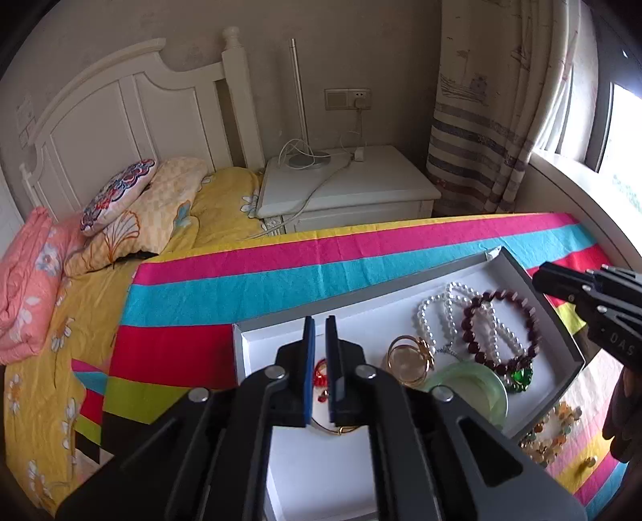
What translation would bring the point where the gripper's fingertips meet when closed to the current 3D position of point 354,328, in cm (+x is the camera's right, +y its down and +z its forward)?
(3.1, 2.2, 7.9)

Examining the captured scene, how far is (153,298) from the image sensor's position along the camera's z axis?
0.255 meters

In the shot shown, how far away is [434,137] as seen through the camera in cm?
65.8

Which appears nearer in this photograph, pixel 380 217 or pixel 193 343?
pixel 193 343

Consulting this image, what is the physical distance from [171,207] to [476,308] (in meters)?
0.760

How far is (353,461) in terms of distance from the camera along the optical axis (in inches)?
5.22

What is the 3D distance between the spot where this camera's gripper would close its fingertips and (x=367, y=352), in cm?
8.3

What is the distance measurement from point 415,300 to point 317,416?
0.138 metres

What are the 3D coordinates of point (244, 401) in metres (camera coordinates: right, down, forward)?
(-0.022, 0.040, 0.062)

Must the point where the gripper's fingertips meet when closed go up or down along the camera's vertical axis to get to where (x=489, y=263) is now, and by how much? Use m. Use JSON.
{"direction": "up", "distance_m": 0.035}

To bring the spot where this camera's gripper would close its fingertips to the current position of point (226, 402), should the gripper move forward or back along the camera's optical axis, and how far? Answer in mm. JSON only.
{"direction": "back", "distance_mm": 63}

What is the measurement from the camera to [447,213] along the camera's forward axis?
743 millimetres

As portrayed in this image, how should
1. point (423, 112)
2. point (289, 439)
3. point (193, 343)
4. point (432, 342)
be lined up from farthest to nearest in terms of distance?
point (423, 112), point (193, 343), point (432, 342), point (289, 439)

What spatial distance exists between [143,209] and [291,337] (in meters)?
0.663

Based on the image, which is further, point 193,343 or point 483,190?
point 483,190

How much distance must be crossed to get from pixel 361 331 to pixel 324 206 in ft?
1.591

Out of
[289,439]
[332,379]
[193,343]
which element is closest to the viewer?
[332,379]

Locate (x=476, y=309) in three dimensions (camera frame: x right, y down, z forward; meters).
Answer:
(0.154, 0.045, 0.205)

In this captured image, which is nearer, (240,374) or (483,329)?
(240,374)

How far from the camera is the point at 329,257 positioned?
11.02 inches

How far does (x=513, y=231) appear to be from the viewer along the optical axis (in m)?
0.287

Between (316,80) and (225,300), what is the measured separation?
33.50 inches

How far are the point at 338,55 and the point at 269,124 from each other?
1.241 feet

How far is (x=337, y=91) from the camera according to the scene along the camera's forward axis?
2.470 ft

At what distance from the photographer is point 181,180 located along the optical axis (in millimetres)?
713

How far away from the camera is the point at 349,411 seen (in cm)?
6.5

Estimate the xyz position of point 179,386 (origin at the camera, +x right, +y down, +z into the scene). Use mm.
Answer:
(-129, 114, 181)
